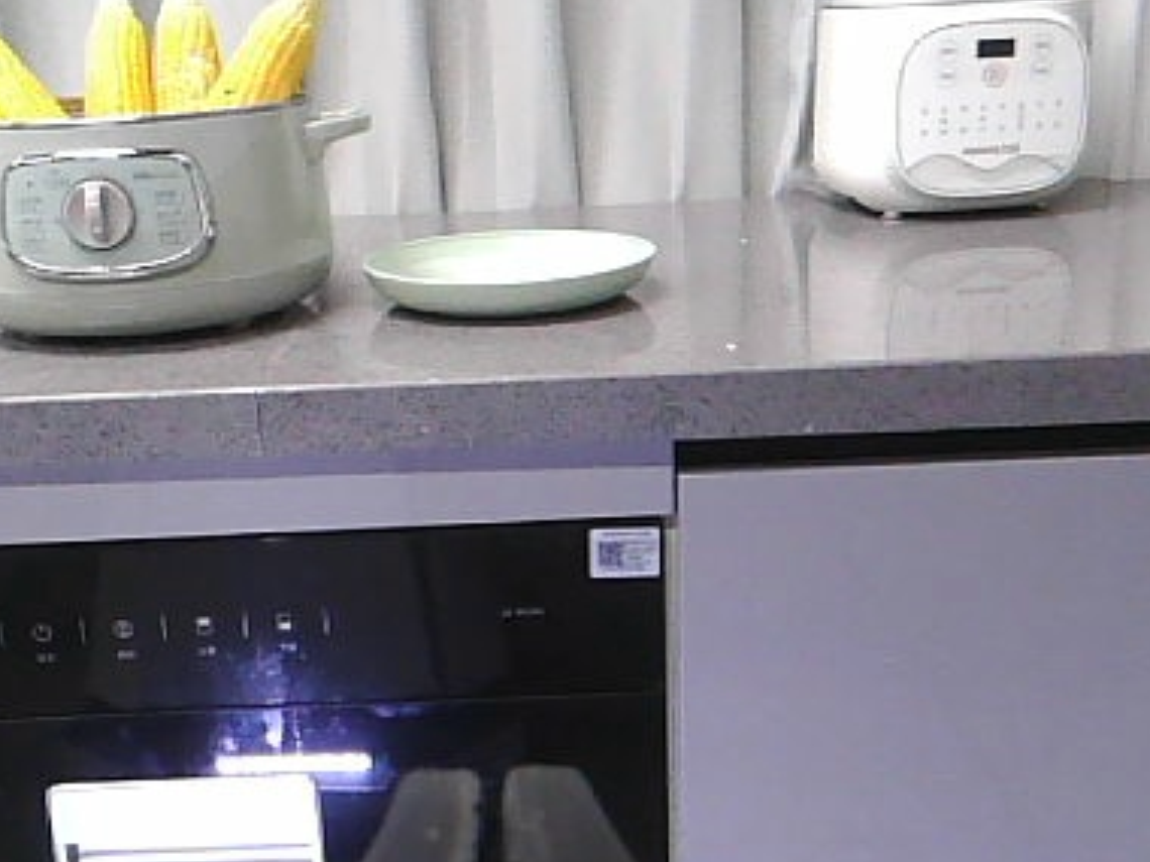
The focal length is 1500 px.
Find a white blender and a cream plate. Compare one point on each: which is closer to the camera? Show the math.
White blender: at (951, 92), depth ≈ 116.7 cm
Cream plate: at (573, 279), depth ≈ 92.3 cm
Depths: 92.3 < 116.7
Closer to the camera: cream plate
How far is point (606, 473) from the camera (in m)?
0.837
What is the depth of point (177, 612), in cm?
87.1
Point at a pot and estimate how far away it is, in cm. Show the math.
Position in the image: (128, 222)
Edge pixels: (128, 120), (137, 335)
Size in the image = √((137 − 128)² + (335 − 120)²) = 215 px
Real size ≈ 12.4 cm
Depth = focal length × real size ÷ size in the image = 1500 × 12.4 ÷ 215 = 86.5 cm
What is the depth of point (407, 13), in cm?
134.0
